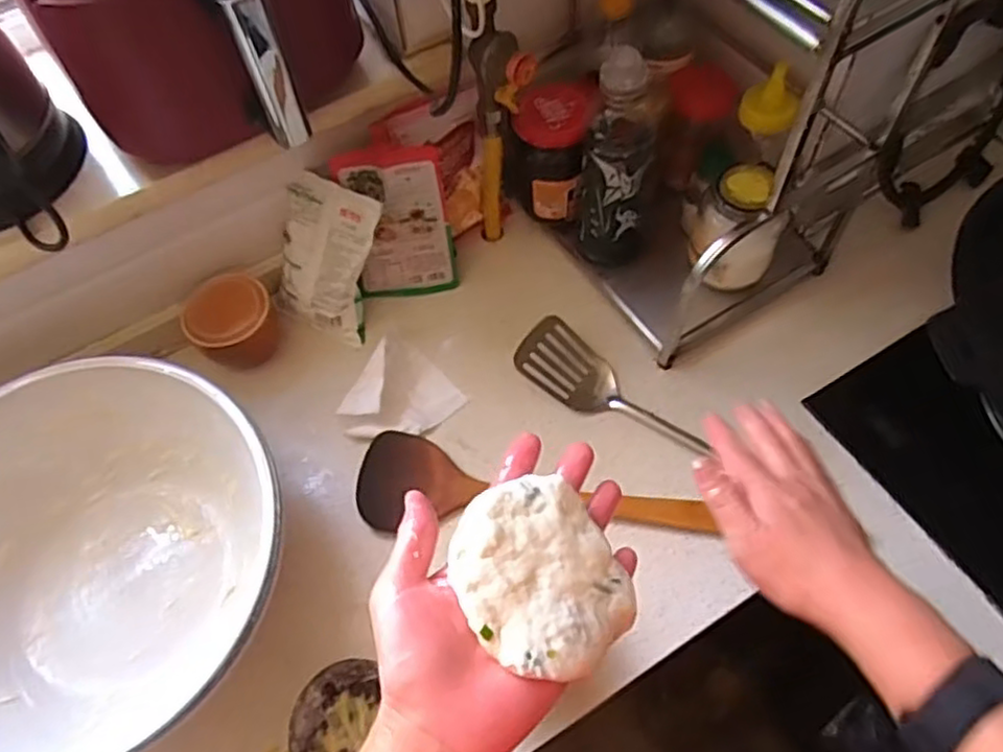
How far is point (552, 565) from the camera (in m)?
0.363
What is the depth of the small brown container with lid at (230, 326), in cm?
73.5
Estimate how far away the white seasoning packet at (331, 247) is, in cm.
74.4
